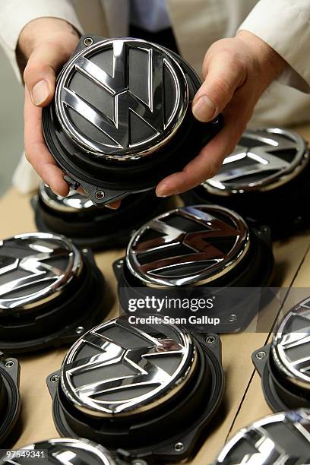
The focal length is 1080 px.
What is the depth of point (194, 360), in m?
0.79
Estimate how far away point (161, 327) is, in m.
0.82
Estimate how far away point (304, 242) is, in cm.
95.7
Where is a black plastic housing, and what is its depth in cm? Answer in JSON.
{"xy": [131, 169], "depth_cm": 83.7}
